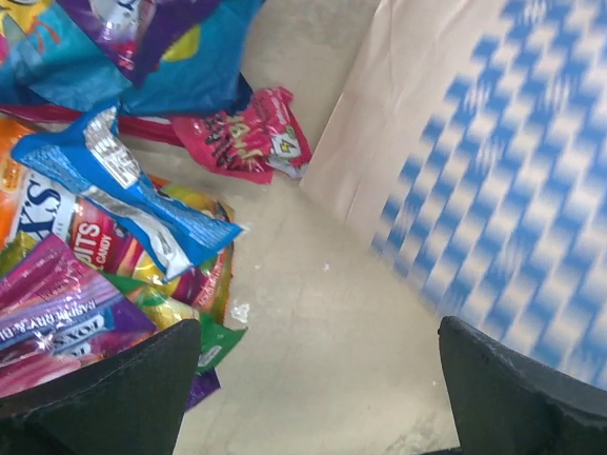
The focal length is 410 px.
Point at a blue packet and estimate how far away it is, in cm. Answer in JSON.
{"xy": [85, 157], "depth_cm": 21.0}
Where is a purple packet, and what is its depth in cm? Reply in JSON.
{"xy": [206, 383], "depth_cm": 28.2}
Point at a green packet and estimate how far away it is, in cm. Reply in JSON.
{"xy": [160, 308], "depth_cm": 27.2}
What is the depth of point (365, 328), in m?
0.410
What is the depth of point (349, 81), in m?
0.331
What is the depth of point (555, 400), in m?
0.073
